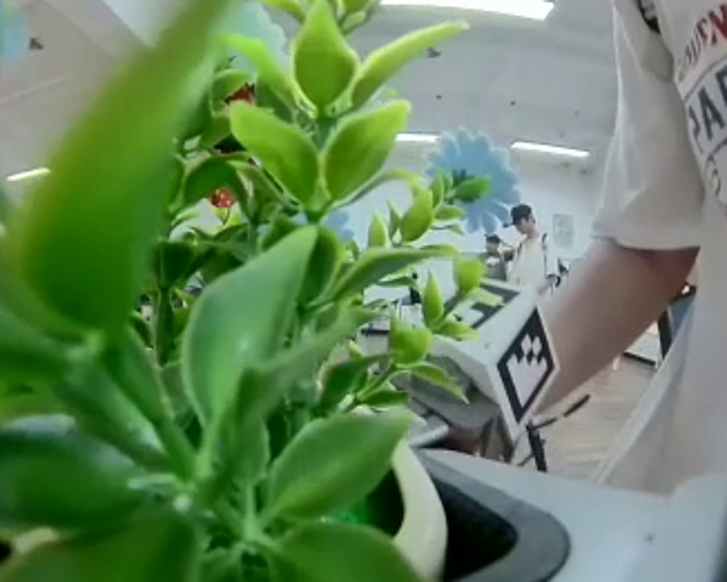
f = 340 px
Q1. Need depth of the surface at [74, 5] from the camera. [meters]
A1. Around 0.725 meters

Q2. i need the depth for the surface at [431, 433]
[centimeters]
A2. Around 18.0 centimeters

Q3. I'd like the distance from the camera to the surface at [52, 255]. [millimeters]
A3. Around 42 millimeters

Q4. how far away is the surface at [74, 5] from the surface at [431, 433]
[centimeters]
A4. Around 166.3 centimeters

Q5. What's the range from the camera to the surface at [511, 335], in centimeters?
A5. Around 18.8 centimeters

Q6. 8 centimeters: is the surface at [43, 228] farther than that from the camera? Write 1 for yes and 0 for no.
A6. 0

